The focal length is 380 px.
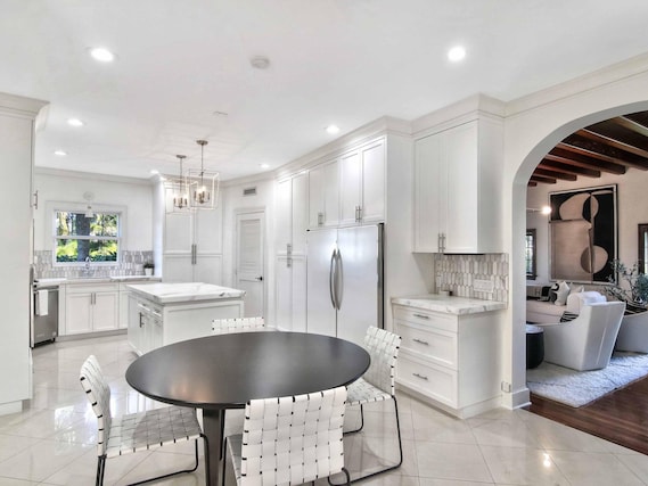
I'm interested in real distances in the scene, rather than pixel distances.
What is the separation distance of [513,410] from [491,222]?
1.58 meters

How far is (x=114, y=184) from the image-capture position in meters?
6.58

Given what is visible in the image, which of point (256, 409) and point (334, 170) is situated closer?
point (256, 409)

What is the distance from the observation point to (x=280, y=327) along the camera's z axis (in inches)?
221

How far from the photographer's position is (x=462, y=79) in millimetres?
2754

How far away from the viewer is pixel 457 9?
6.40 feet

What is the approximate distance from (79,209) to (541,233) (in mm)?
8851

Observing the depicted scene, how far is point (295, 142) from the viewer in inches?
174

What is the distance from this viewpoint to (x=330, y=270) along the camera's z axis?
4152 millimetres

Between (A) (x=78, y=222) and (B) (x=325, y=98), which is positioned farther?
(A) (x=78, y=222)

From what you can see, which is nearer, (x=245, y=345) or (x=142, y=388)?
(x=142, y=388)

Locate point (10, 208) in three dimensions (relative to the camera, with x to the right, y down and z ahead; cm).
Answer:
(-258, -28, 320)

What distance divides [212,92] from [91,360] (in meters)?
2.12

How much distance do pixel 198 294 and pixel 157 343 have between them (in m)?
0.65

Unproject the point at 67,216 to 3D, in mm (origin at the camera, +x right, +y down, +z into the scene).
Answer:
(-4155, -425, 6284)

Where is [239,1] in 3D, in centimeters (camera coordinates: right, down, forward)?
(-42, -122, 193)

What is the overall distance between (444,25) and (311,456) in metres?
2.29

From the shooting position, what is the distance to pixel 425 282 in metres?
3.82

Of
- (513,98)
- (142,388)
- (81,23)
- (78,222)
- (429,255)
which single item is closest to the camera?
(142,388)

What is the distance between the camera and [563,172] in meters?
6.70

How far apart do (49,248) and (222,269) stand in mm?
2635

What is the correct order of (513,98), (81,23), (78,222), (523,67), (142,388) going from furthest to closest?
(78,222) > (513,98) > (523,67) > (81,23) > (142,388)

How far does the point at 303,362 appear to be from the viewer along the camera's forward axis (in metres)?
2.07
